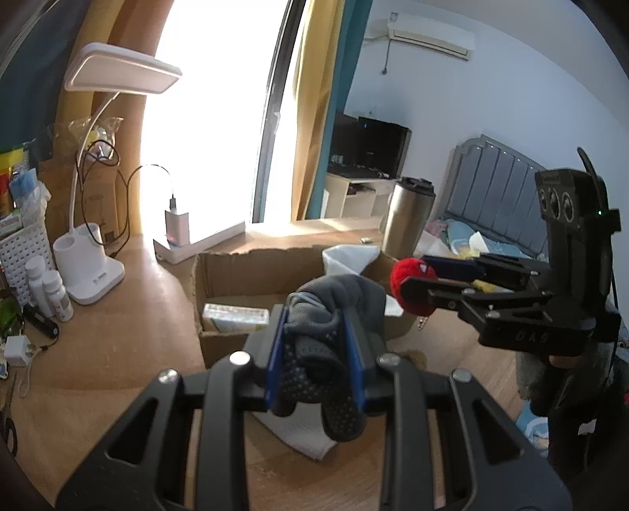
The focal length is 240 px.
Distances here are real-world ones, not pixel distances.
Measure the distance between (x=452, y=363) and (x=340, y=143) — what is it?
178.5cm

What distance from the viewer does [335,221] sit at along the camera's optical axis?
2.094 ft

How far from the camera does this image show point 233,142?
1.134 meters

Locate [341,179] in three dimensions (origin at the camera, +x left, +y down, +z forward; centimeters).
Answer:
(-16.5, -43.3, 134.3)

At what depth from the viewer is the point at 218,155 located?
1.120 metres

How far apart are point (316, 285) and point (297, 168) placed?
38.71 inches

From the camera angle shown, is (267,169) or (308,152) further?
(267,169)

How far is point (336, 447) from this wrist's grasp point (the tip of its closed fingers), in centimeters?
13.9

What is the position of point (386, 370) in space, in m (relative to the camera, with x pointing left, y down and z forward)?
(-0.025, 0.040, 0.073)

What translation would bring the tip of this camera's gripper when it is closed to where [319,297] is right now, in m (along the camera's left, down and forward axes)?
(-0.003, -0.013, -0.009)

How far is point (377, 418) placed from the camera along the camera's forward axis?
0.190 metres

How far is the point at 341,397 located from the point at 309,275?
0.802 feet

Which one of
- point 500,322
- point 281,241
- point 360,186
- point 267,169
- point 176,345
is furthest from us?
point 360,186

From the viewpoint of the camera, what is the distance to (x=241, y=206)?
137.4cm

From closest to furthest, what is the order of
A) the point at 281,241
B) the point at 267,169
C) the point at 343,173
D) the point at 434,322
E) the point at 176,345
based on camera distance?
1. the point at 176,345
2. the point at 434,322
3. the point at 281,241
4. the point at 267,169
5. the point at 343,173

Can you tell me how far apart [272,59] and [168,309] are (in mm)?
1326

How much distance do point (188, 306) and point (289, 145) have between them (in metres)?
0.920

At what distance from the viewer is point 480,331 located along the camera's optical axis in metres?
0.102

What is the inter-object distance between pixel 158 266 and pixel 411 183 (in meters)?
0.479

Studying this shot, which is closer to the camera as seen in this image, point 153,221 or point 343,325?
point 343,325

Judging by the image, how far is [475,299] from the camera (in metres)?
0.117

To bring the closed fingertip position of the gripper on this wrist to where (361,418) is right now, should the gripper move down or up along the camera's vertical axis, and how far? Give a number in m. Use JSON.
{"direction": "down", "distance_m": 0.041}

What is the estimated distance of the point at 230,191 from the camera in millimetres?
1280

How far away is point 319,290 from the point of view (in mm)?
123

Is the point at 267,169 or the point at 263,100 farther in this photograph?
the point at 267,169

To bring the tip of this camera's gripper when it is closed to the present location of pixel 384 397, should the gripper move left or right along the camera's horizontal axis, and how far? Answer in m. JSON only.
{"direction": "right", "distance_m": 0.023}

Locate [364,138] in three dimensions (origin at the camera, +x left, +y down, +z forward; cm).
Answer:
(-42.2, -94.5, 179.6)
